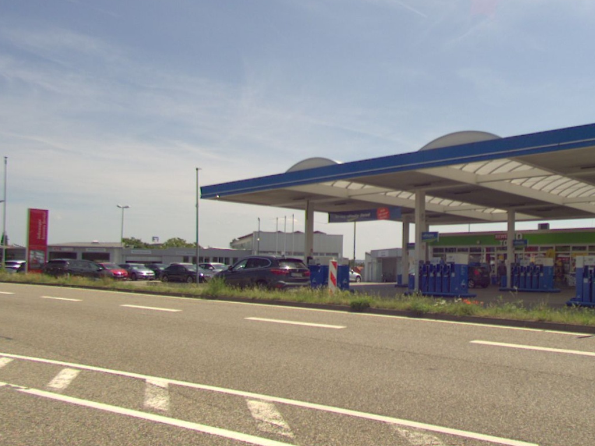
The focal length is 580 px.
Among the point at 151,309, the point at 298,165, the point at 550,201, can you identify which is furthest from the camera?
the point at 550,201

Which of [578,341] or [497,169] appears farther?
[497,169]

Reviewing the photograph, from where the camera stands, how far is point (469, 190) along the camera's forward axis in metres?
27.3

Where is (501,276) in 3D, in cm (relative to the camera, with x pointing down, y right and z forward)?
(350, 1377, 3786)

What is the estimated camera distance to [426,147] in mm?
21809

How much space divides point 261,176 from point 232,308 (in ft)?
46.0

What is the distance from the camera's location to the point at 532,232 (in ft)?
128

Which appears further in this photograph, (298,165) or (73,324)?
(298,165)

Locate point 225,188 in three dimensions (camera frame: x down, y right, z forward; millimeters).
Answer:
(-1732, -3719, 31620)

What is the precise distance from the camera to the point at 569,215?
36094mm

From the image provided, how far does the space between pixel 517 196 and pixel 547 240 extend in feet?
36.4

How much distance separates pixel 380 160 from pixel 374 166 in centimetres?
43

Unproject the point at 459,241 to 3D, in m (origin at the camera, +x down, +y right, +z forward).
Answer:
(1.41, 12.48, 43.50)

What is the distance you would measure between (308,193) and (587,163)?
14.4m

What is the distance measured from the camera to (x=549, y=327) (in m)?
10.1

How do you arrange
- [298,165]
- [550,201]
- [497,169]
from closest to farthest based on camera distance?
1. [497,169]
2. [298,165]
3. [550,201]

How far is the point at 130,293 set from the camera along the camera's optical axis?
2351cm

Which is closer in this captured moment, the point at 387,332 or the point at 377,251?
the point at 387,332

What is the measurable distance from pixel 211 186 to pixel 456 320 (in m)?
22.7

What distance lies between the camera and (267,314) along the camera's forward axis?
14.1m

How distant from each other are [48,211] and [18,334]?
92.8 ft

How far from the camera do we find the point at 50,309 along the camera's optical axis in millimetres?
16676

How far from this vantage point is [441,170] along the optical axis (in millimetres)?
23389
